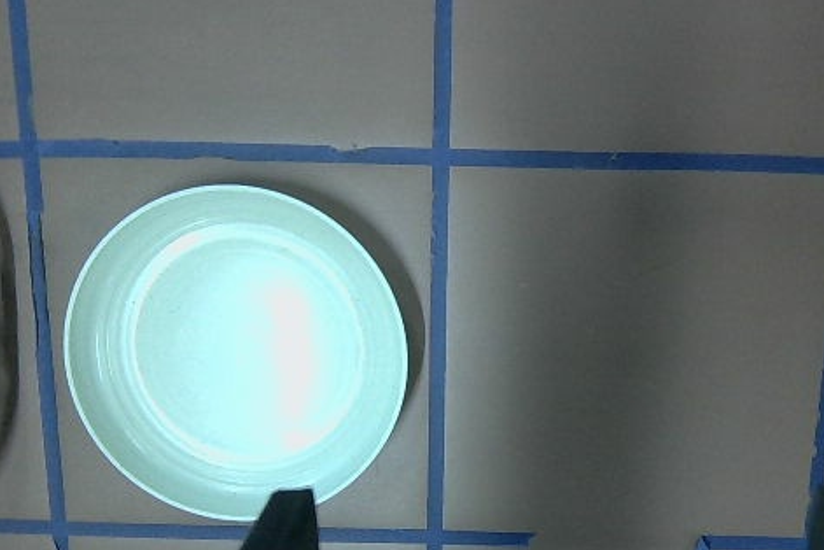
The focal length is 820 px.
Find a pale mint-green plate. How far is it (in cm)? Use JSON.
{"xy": [237, 337], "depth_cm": 49.1}
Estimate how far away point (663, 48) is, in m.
0.461
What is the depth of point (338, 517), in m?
0.517
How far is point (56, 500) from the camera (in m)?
0.515
